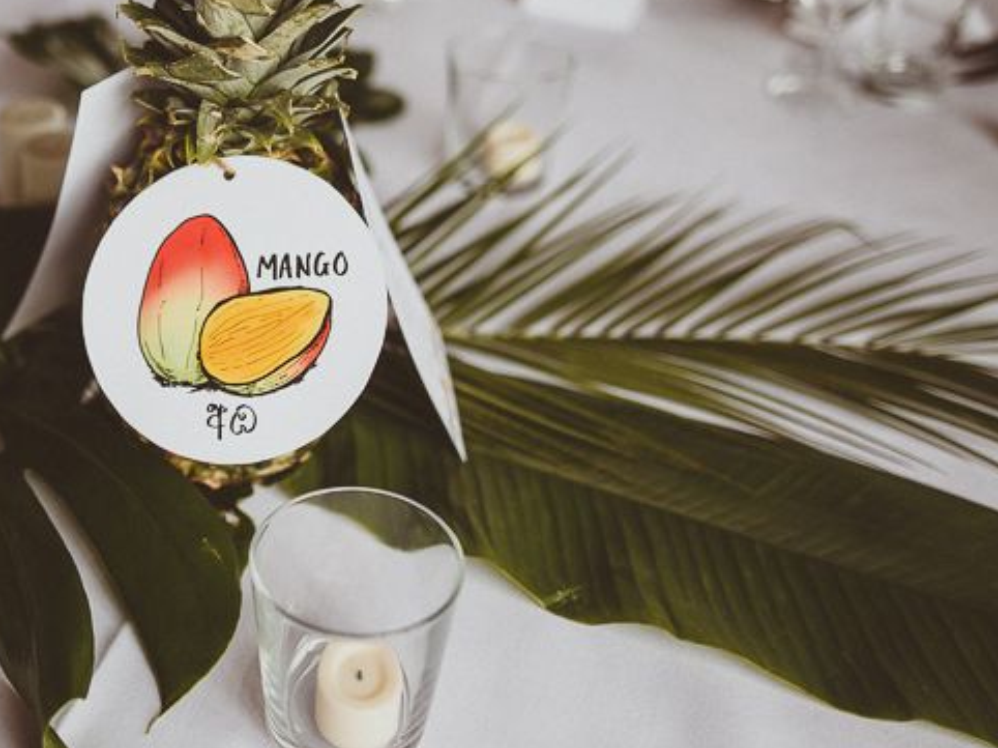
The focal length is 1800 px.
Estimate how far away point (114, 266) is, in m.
0.75
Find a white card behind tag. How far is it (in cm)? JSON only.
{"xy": [408, 305], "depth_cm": 79.3}
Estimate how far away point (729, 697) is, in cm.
75.4
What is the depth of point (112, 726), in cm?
72.7
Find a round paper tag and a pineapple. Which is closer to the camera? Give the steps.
Round paper tag: at (235, 309), depth ≈ 75.7 cm
Pineapple: at (243, 7), depth ≈ 68.4 cm
Depths: 68.4 < 75.7
Closer to the camera: pineapple
